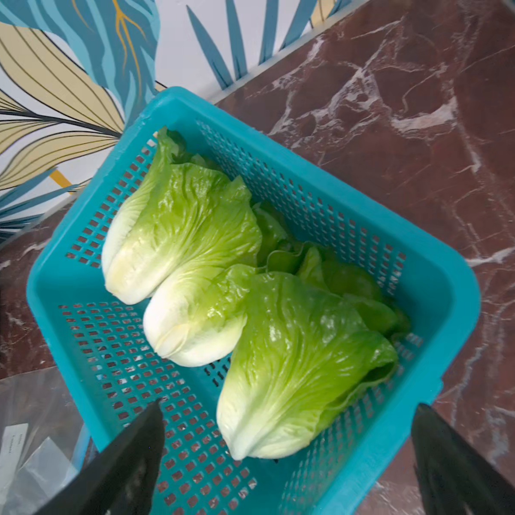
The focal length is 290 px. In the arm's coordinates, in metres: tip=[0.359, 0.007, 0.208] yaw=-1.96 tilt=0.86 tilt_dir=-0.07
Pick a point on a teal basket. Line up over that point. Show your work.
Teal basket: pixel (116, 378)
Spot straight below the gripper: (344, 391)
Error right in the image ≈ -0.219 m
Error up in the image ≈ 0.003 m
Image right, in the arm's axes = (cos(yaw), sin(yaw)) = (cos(-1.96), sin(-1.96)) = (-0.379, -0.925)
Image up, in the arm's axes = (-sin(yaw), cos(yaw)) = (0.925, -0.379)
Move = error right × image right + error up × image up = -0.219 × (-0.379, -0.925) + 0.003 × (0.925, -0.379) = (0.086, 0.201) m
Target = tip + move = (0.359, 0.007) + (0.086, 0.201) = (0.445, 0.208) m
Distance to move = √(0.086² + 0.201²) = 0.219 m
Lined up before moving (within 0.02 m)? 0.219 ≥ 0.02, so no
